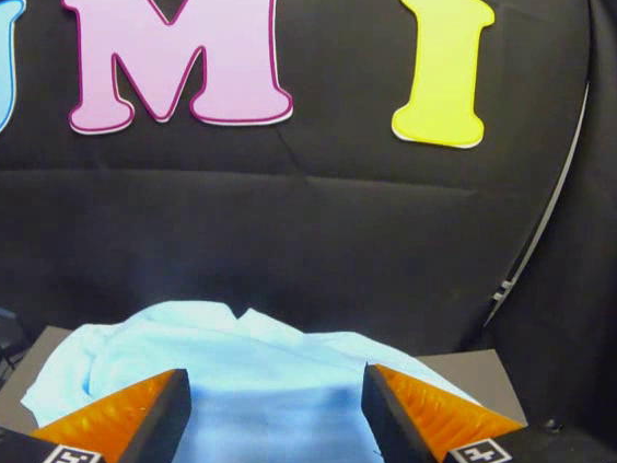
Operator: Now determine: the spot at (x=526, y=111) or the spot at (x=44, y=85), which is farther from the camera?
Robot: That would be the spot at (x=526, y=111).
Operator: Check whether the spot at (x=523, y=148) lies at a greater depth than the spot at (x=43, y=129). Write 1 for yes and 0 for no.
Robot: 1
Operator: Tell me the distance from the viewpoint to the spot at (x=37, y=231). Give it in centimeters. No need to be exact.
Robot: Around 54 cm.
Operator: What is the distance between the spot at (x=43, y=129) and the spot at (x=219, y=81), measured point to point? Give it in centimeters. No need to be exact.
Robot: I get 32 cm.
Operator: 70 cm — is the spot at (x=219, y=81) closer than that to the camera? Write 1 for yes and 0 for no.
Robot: 1
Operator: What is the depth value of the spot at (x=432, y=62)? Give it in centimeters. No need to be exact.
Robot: Maybe 45 cm.
